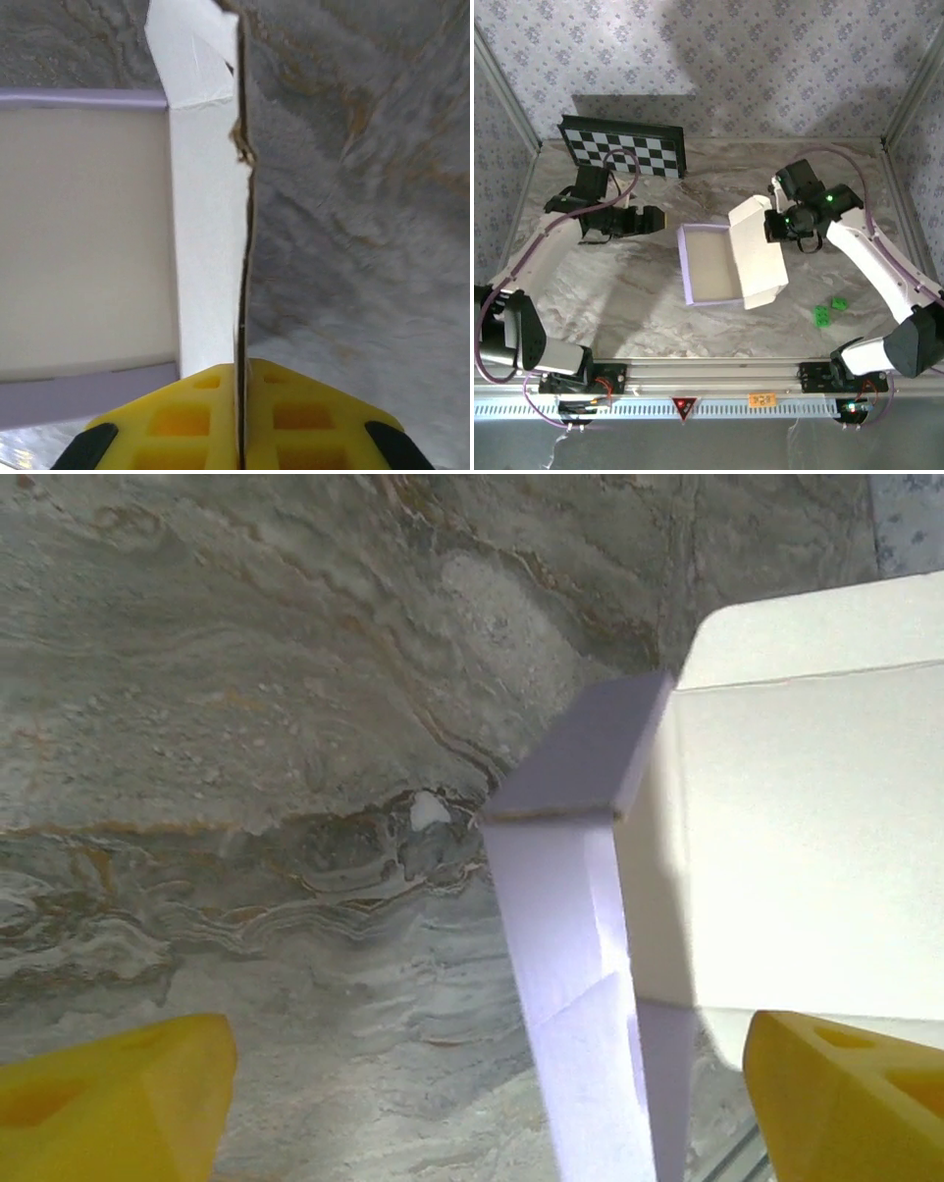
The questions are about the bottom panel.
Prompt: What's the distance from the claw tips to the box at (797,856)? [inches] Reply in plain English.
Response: Close to 9.6 inches.

